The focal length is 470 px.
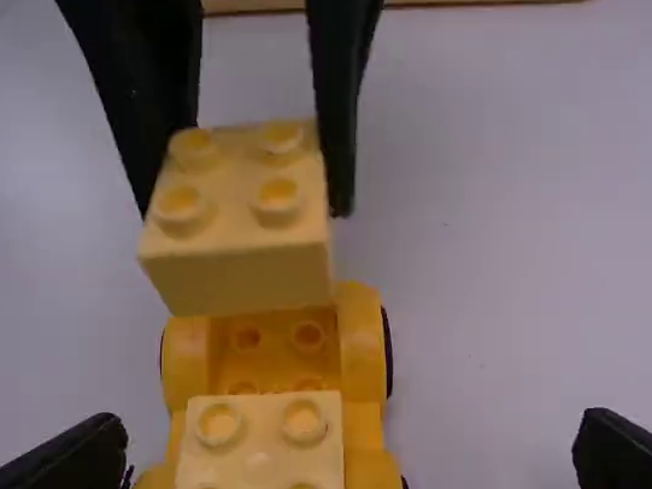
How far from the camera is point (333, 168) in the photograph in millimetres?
92

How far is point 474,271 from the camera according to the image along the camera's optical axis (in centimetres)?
17.1

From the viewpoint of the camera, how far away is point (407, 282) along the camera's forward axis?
0.17 m

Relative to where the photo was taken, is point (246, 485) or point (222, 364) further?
point (222, 364)

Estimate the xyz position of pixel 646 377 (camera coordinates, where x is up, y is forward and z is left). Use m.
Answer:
(-0.040, 0.136, -0.097)

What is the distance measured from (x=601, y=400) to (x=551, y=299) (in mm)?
39

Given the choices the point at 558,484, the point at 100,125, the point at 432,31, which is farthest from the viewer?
the point at 432,31

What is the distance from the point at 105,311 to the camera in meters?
0.17

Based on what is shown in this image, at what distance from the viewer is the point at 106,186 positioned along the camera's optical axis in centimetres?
21.9

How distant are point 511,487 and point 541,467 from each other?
0.034 ft

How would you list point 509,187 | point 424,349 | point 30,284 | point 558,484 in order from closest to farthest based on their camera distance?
1. point 558,484
2. point 424,349
3. point 30,284
4. point 509,187

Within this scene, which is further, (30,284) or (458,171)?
(458,171)

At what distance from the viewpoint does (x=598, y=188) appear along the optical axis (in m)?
0.20

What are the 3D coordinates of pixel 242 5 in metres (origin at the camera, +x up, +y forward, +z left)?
(0.173, 0.351, 0.060)

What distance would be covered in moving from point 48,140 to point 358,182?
16.3 centimetres

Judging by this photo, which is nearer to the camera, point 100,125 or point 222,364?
point 222,364

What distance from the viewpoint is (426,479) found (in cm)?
12.0

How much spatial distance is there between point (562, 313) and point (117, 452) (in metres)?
0.14

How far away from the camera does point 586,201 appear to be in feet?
0.64

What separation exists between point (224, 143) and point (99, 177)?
0.507 ft

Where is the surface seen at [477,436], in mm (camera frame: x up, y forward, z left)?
(-53, 127, -42)

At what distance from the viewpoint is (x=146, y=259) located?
0.258 feet

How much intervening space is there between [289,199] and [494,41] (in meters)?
0.29
